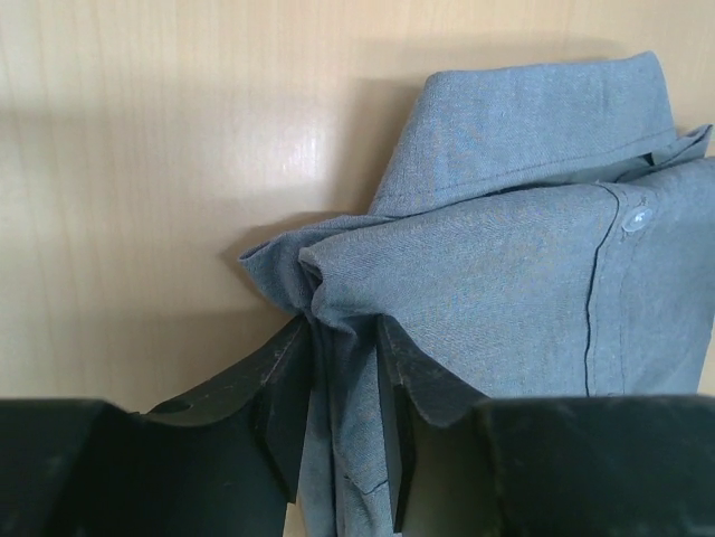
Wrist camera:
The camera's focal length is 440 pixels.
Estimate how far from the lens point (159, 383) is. 13.3 centimetres
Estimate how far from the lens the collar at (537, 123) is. 15.8 centimetres
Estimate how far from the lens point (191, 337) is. 13.6 centimetres
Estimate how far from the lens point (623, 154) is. 18.3 centimetres
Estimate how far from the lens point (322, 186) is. 14.8 centimetres
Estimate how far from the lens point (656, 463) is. 3.1 centimetres
